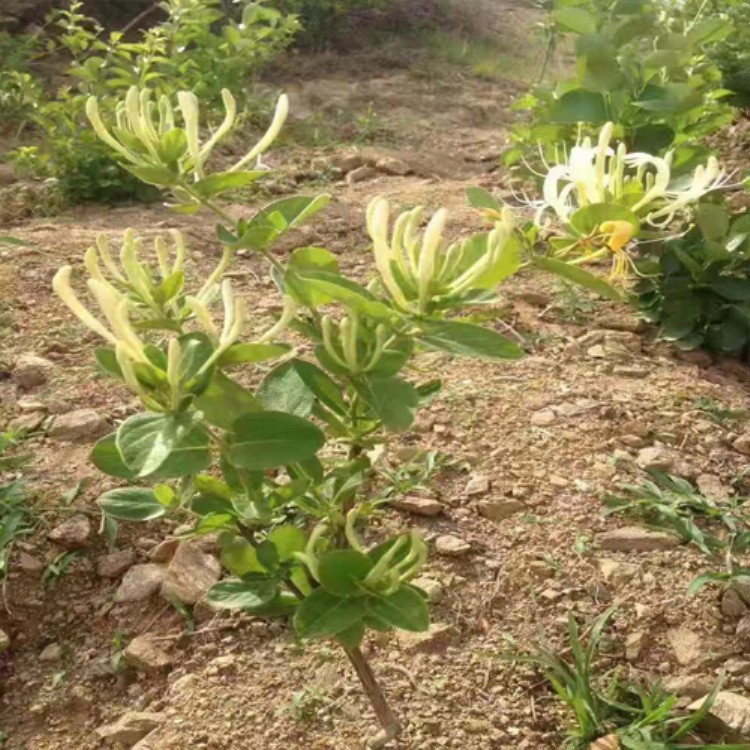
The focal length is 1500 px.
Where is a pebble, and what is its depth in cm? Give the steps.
Pixel: (78, 426)
Endpoints: (49, 430), (107, 424)
Apparent span = sqrt((107 - 49)**2 + (430 - 424)**2) = 58 px
Real span ~ 4.7 cm
Distance = focal length * real span / apparent span = 1500 * 4.7 / 58 = 121.6 cm
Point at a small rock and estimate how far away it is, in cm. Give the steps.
Pixel: (636, 540)
Endpoints: (596, 539), (679, 540)
Apparent span = sqrt((679 - 596)**2 + (540 - 539)**2) = 83 px
Real span ~ 5.9 cm
Distance = focal length * real span / apparent span = 1500 * 5.9 / 83 = 106.6 cm
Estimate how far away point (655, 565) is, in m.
1.056
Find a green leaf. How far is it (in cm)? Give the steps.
Pixel: (467, 340)
Endpoints: (421, 330), (522, 352)
Apparent span = sqrt((522 - 421)**2 + (352 - 330)**2) = 103 px
Real span ~ 4.7 cm
Distance = focal length * real span / apparent span = 1500 * 4.7 / 103 = 68.4 cm
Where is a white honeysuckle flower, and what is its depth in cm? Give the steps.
Pixel: (164, 120)
Endpoints: (92, 124), (276, 134)
Apparent span = sqrt((276 - 92)**2 + (134 - 124)**2) = 184 px
Real span ~ 8.8 cm
Distance = focal length * real span / apparent span = 1500 * 8.8 / 184 = 71.7 cm
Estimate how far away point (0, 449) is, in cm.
115.2
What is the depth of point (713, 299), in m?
1.424
